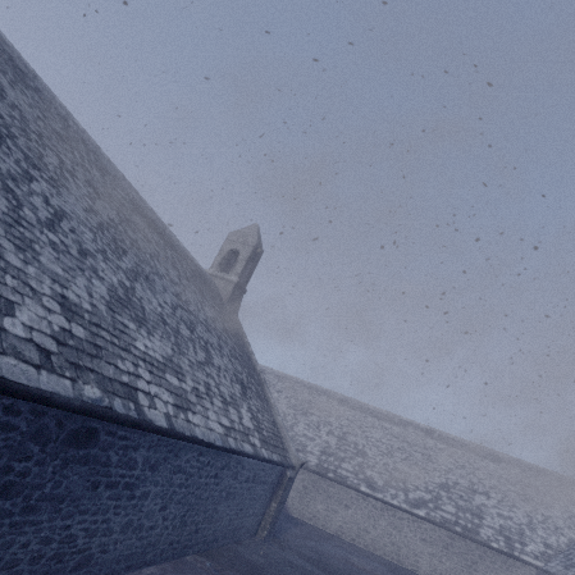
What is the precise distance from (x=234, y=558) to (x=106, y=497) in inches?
253

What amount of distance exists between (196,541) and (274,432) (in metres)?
6.26

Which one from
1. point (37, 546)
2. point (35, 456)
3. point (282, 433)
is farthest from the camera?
point (282, 433)

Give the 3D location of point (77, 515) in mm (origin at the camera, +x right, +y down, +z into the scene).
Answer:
(-3261, 3626, 6509)

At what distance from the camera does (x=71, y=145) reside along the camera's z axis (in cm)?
1128

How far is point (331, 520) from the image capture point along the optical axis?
75.6 ft

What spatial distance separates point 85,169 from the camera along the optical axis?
11.2 m

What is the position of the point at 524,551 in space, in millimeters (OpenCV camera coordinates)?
(13151, 14669, 20026)

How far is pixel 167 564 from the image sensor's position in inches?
366

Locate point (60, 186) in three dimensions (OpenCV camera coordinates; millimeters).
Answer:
(-4487, -1951, 9098)

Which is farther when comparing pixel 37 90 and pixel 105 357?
pixel 37 90

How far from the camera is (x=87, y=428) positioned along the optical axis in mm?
6280

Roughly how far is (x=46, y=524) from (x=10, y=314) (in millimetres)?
3113

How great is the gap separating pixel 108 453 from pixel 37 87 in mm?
9105

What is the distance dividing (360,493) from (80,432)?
21.4 metres

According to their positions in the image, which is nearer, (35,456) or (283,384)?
(35,456)

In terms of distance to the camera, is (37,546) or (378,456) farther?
(378,456)

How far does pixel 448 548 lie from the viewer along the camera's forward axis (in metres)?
20.8

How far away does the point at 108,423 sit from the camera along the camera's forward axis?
21.9 ft

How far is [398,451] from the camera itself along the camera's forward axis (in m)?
27.1

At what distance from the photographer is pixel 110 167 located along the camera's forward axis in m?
13.5

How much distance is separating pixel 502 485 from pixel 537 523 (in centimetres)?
305

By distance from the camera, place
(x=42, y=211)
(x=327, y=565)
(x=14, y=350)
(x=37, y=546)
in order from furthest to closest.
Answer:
(x=327, y=565) > (x=42, y=211) > (x=37, y=546) > (x=14, y=350)
